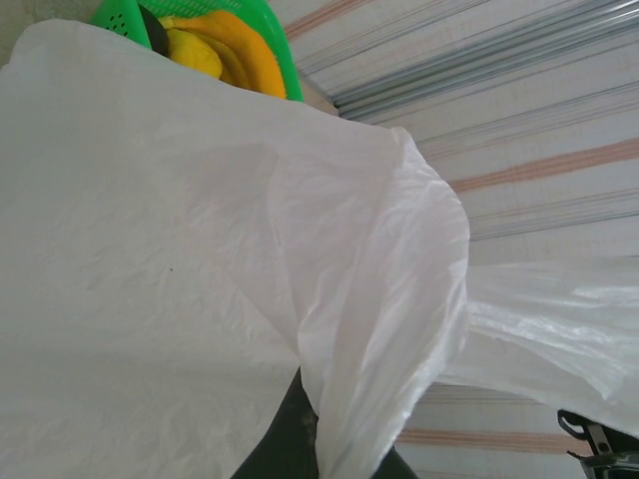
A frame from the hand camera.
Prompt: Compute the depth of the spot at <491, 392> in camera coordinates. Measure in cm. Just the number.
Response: 78.5

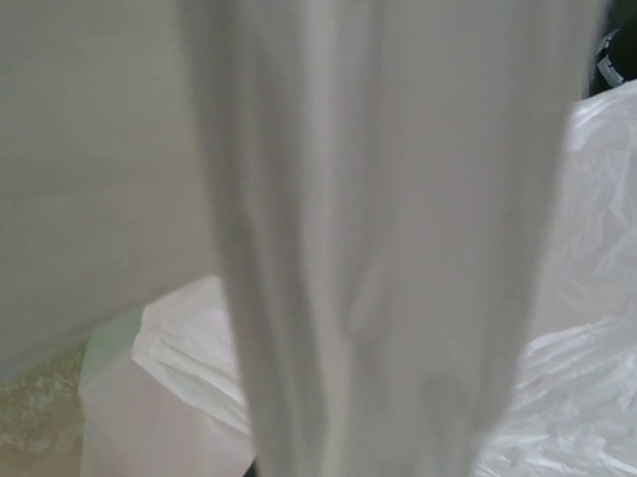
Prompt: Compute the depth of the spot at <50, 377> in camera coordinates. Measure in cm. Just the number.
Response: 29.1

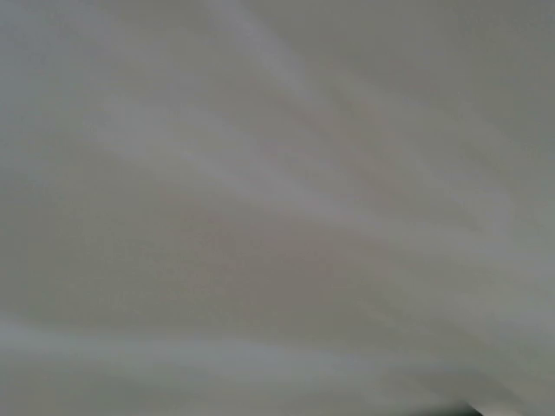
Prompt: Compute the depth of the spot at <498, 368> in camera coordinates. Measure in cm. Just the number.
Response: 24.8

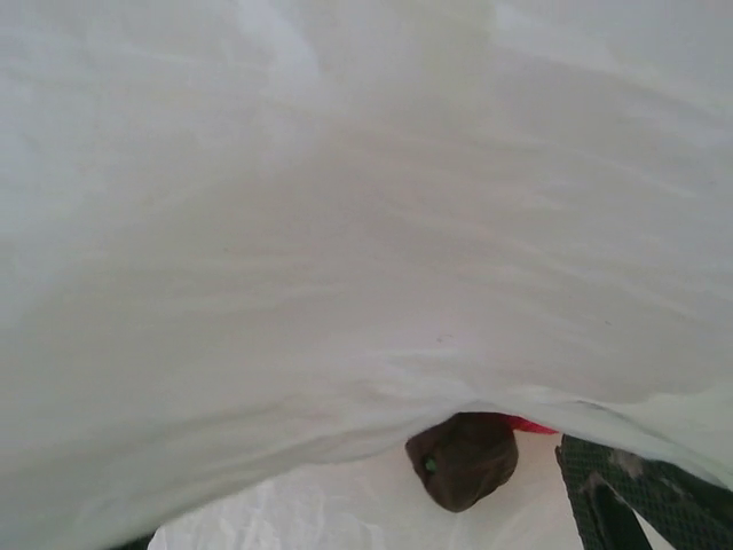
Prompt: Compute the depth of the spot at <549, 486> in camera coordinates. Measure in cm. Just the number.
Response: 29.6

